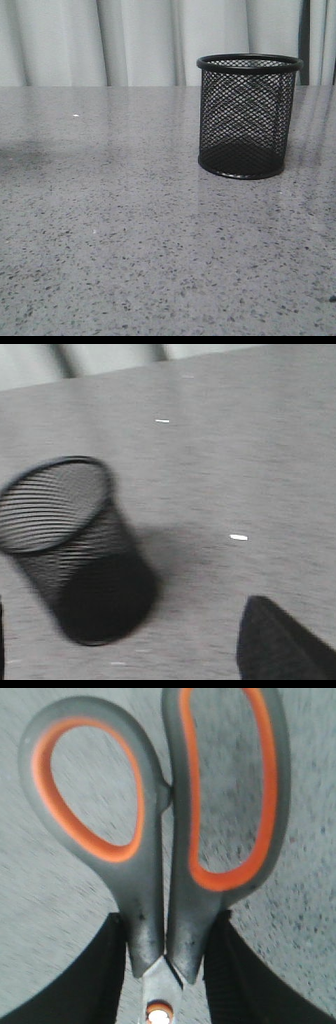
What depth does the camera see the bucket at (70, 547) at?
27.9 centimeters.
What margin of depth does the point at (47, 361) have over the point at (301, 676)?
59.7 centimeters.
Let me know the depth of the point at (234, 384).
54.2 centimeters.
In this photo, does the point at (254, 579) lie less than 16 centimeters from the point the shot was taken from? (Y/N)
N.
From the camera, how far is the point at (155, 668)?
31.0 centimeters.
